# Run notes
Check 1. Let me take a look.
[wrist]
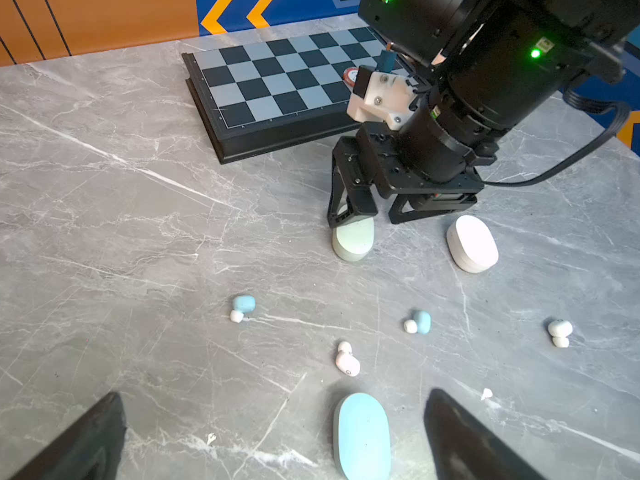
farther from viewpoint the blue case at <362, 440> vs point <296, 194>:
Point <296, 194>.
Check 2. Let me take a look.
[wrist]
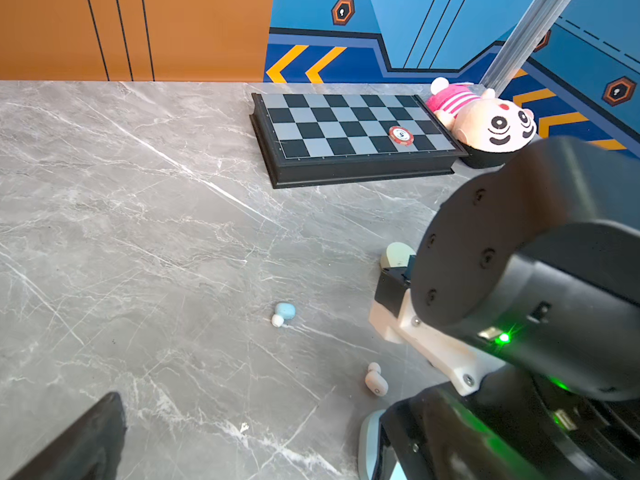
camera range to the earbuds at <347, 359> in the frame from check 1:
28.1 centimeters.
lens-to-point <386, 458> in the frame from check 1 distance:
24.3 centimeters.
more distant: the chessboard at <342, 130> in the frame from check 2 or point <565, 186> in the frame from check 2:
The chessboard at <342, 130> in the frame from check 2.
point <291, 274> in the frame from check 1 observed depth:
31.9 centimeters.
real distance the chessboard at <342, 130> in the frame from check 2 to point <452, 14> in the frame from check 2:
40.5 centimeters.
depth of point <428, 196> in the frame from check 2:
49.7 centimeters.
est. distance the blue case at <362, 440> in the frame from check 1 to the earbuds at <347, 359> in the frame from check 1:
5.8 centimeters.
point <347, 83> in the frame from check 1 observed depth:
42.7 centimeters.
